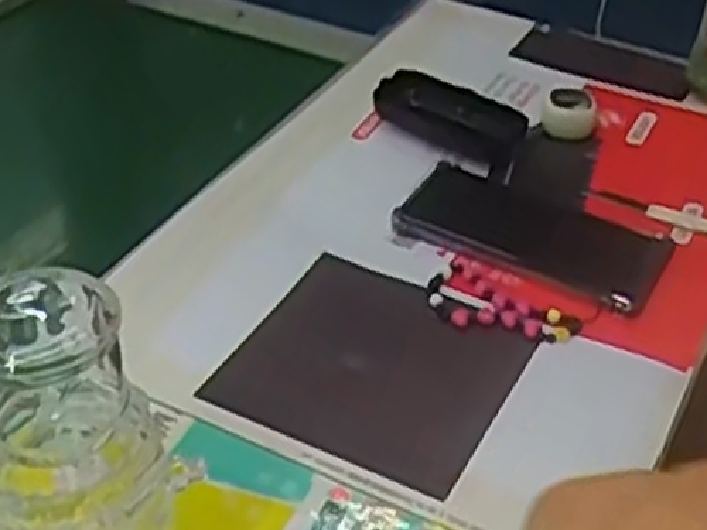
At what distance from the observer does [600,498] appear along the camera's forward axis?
0.531 feet

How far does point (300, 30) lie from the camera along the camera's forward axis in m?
1.00

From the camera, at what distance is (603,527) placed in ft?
0.51

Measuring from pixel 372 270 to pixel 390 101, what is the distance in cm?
16.5

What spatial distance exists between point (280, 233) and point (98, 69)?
23.4 centimetres

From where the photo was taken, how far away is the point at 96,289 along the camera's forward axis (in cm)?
37.8

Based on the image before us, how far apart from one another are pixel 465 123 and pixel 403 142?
0.04 meters

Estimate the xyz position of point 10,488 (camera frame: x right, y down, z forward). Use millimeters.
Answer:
(-120, 79, 383)

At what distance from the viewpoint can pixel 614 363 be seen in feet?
1.98

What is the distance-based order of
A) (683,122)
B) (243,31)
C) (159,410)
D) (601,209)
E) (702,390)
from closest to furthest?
1. (159,410)
2. (601,209)
3. (683,122)
4. (702,390)
5. (243,31)

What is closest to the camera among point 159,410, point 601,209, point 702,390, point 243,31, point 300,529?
point 300,529

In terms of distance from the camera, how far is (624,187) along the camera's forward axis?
0.75 metres

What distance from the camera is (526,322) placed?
2.015 ft

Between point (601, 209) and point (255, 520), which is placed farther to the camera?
point (601, 209)

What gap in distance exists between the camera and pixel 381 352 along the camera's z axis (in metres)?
0.60

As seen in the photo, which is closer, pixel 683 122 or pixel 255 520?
pixel 255 520

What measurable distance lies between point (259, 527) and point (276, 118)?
15.50 inches

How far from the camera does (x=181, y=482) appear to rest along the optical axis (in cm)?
44.4

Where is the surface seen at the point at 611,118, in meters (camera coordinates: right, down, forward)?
(0.193, -0.110, 0.792)

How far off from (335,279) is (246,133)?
195 mm

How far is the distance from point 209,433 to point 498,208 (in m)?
0.27

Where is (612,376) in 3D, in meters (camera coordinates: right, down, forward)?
(0.148, 0.064, 0.606)
